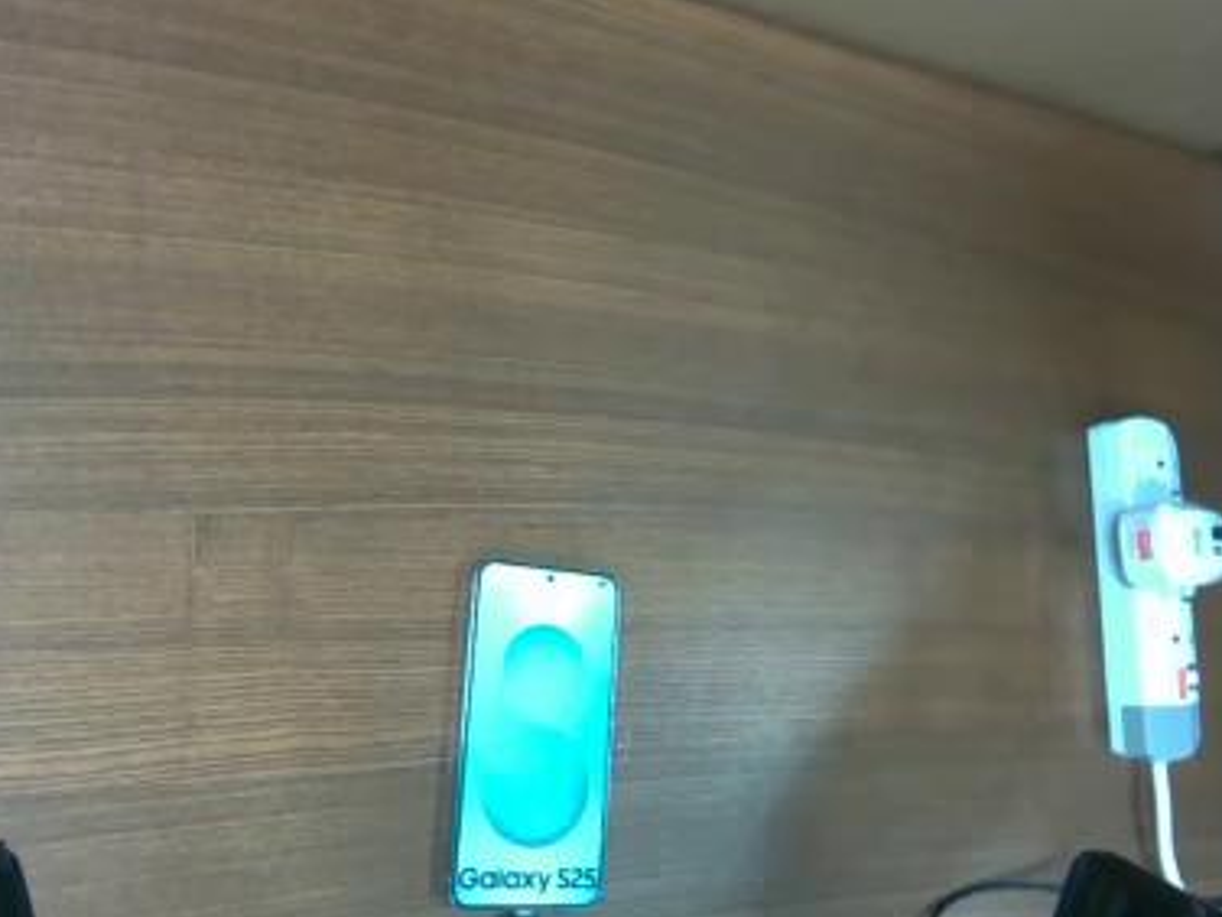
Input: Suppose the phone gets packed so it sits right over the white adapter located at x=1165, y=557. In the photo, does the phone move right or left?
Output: right
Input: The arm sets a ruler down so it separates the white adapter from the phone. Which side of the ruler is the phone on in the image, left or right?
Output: left
